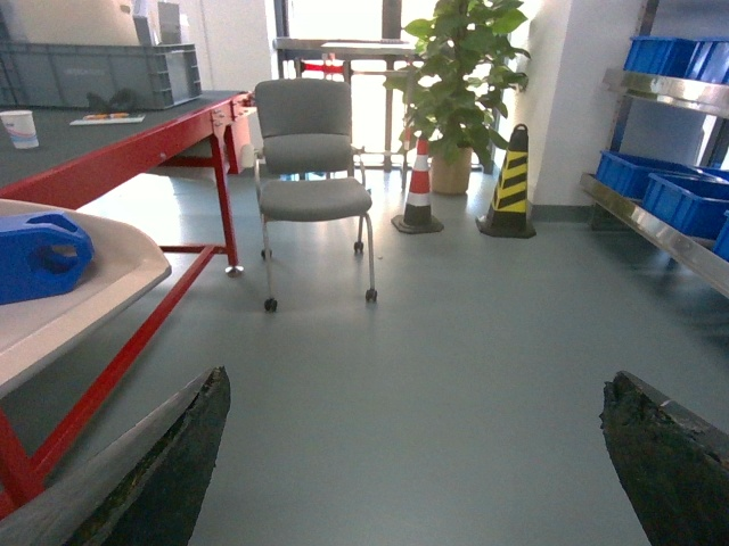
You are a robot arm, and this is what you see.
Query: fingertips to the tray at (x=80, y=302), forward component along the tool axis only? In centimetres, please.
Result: 16.9 centimetres or so.
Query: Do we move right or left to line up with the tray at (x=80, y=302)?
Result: Looks like left.
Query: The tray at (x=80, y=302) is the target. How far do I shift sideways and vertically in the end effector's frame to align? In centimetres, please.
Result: Go 20.1 centimetres to the left and 8.9 centimetres down.
